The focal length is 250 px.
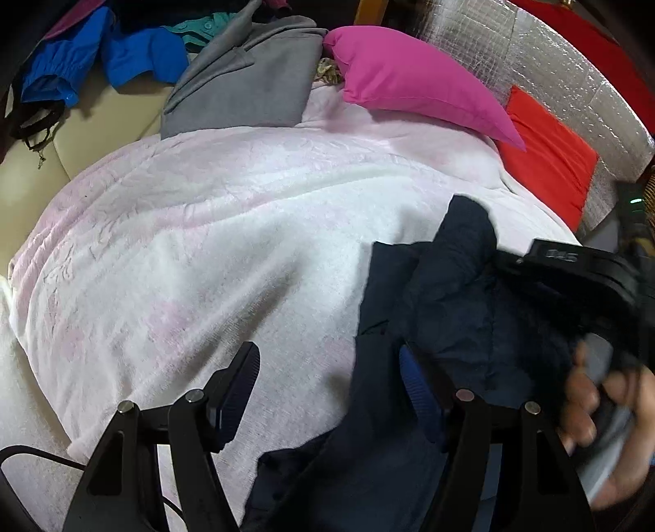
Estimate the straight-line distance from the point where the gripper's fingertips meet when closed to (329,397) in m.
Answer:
0.045

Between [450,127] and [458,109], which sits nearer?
[458,109]

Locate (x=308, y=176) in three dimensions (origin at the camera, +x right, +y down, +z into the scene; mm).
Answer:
(-21, -121, 276)

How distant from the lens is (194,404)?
0.213ft

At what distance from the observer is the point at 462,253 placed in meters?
0.158

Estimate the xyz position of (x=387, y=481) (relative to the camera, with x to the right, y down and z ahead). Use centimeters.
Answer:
(3.1, 10.2, 9.7)

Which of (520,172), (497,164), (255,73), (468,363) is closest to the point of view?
(468,363)

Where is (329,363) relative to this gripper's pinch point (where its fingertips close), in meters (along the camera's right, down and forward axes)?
(0.002, 0.021, 0.033)

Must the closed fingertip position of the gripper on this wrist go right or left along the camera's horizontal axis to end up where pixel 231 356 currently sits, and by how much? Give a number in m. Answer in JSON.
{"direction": "left", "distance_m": 0.062}

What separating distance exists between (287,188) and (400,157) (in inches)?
8.72

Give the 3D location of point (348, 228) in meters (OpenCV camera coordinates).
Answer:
(0.021, -0.050, 0.238)

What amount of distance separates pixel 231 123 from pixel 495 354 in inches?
18.28

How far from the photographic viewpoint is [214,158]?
0.900 ft

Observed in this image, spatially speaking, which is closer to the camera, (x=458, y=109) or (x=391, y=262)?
(x=391, y=262)

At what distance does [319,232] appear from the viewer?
0.228 meters

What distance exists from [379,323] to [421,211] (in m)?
0.196

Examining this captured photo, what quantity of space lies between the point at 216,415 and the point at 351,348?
12.0cm

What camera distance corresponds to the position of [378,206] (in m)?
0.267

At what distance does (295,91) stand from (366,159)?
0.688 feet

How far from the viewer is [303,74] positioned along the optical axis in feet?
1.180

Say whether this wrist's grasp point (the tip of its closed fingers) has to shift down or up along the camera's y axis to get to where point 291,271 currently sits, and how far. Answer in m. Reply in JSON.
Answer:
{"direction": "up", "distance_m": 0.042}

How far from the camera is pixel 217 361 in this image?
149 mm

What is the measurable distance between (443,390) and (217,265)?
0.179m

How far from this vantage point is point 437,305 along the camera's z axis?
14.0 cm

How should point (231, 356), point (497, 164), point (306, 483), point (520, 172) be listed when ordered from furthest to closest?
point (520, 172) > point (497, 164) > point (231, 356) > point (306, 483)

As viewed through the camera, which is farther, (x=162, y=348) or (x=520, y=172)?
(x=520, y=172)

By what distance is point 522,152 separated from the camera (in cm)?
51.7
